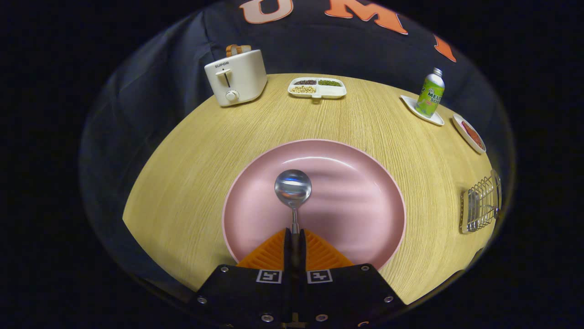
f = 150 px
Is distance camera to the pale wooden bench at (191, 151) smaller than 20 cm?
Nope.

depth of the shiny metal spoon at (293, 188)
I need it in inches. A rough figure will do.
Roughly 7 in.

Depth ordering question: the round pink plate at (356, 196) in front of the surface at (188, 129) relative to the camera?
Yep.

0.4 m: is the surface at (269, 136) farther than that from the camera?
Nope.

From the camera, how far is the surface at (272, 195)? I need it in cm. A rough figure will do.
Roughly 18 cm.

